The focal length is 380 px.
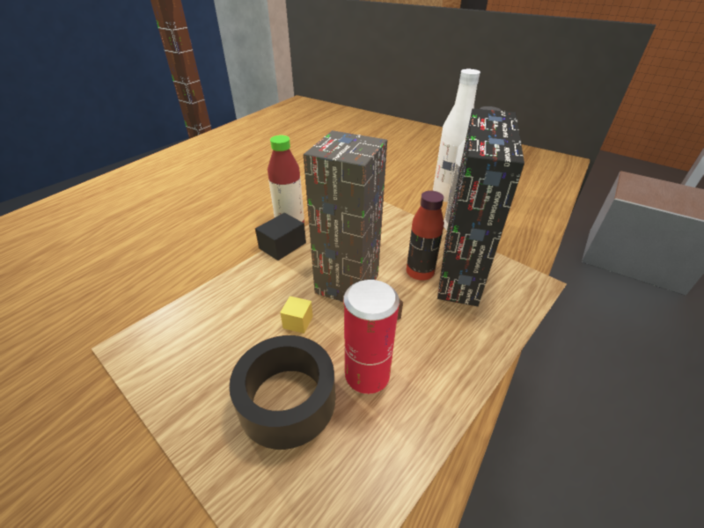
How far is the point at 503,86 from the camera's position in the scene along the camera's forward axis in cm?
91.9

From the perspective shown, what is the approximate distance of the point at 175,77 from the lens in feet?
4.955

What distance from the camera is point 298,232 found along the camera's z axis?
0.615 m

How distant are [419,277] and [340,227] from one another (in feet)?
0.578

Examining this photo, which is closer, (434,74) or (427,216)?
(427,216)

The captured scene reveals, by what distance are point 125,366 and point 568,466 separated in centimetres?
124.9

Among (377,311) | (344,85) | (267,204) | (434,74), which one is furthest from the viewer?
(344,85)

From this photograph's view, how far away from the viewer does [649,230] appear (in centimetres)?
162.4

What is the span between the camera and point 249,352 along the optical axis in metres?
0.414

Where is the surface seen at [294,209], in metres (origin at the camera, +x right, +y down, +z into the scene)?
(-0.098, -0.093, 0.642)

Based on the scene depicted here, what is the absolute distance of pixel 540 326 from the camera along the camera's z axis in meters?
1.551

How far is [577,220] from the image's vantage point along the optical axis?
214.7cm

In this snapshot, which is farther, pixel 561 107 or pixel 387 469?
pixel 561 107

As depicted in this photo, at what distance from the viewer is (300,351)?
422 mm

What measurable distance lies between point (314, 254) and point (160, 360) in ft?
0.751

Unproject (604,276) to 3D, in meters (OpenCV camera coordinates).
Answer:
(1.191, 0.060, 1.786)

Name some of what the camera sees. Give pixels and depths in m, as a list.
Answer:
- bottle (426, 237): 0.522 m
- block (297, 314): 0.479 m
- box (281, 236): 0.587 m

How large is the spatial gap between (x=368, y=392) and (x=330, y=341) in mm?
91
